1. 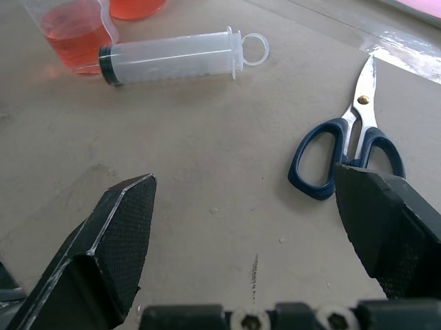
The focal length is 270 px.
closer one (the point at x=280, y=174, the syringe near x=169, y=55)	the point at x=280, y=174
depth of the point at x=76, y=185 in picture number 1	19.3 cm
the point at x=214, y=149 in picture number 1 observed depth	20.2 cm
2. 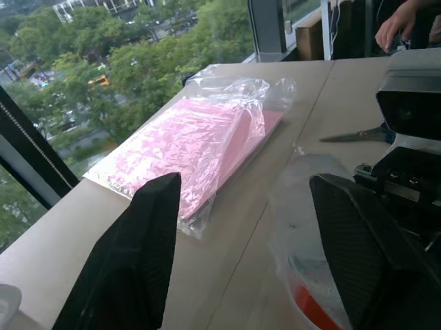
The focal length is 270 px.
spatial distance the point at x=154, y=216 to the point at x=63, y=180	64.4 cm
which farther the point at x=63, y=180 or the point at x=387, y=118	the point at x=63, y=180
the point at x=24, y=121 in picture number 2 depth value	53.3 cm
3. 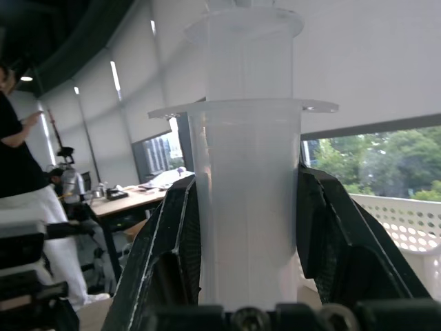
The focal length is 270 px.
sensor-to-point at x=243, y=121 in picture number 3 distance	8.0 cm
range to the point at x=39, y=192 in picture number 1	19.1 cm
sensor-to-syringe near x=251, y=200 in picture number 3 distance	8.5 cm
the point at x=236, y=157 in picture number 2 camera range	41.6 cm
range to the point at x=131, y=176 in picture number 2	45.2 cm
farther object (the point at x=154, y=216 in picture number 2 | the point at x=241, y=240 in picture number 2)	the point at x=241, y=240 in picture number 2
